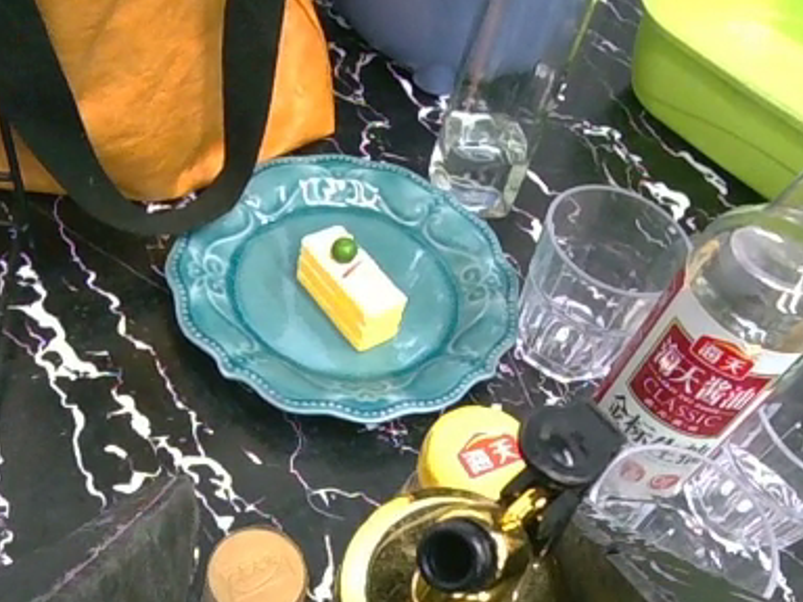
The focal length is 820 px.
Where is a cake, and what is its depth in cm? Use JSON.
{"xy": [341, 279], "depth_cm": 44.5}
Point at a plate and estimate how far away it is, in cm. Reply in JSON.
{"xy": [245, 310], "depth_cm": 46.9}
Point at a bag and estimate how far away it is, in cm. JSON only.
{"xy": [155, 3], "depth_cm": 39.7}
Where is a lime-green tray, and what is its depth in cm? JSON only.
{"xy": [766, 32], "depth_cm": 76.7}
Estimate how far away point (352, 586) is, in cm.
12.7
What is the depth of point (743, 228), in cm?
31.2
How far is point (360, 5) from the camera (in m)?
0.609
